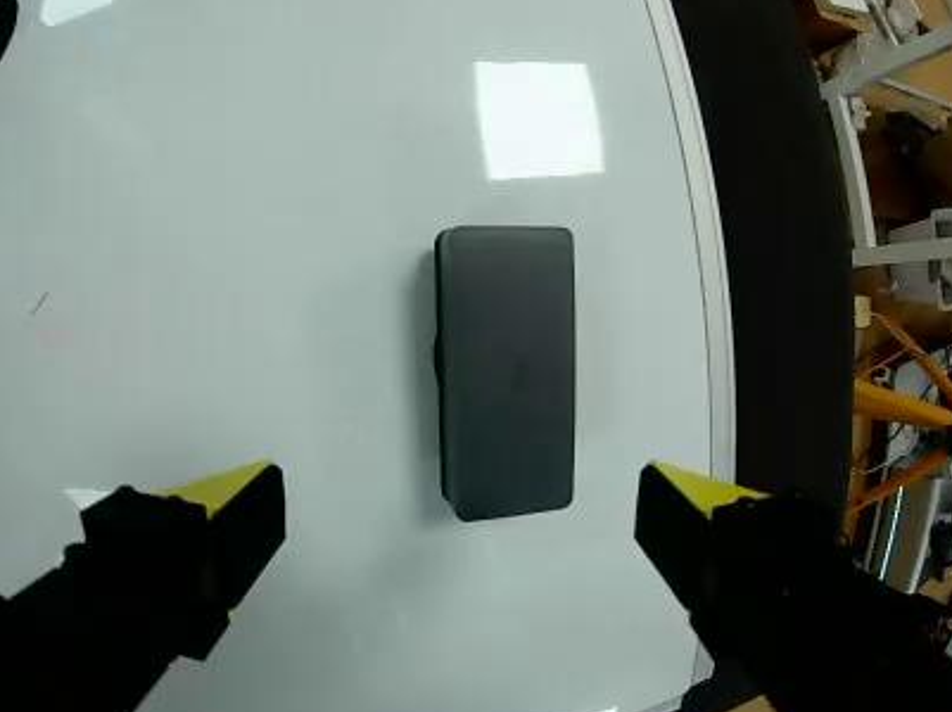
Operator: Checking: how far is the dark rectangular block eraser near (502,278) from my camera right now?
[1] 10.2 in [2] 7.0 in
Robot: 2
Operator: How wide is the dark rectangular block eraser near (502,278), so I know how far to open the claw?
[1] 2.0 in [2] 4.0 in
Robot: 1
